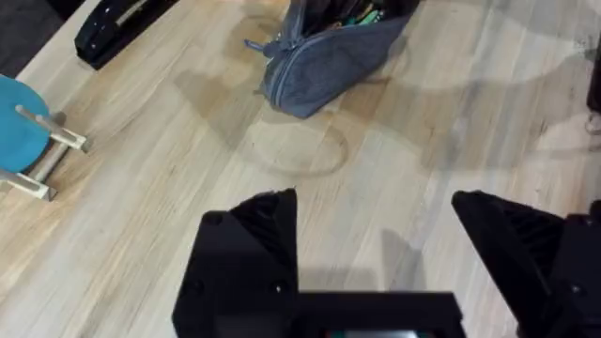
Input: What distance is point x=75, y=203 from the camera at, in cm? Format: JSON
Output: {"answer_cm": 40}
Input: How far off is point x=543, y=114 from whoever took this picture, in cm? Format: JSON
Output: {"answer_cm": 44}
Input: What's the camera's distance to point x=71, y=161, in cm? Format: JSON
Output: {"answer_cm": 42}
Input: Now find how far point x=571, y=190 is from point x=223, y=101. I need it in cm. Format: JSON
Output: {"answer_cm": 44}
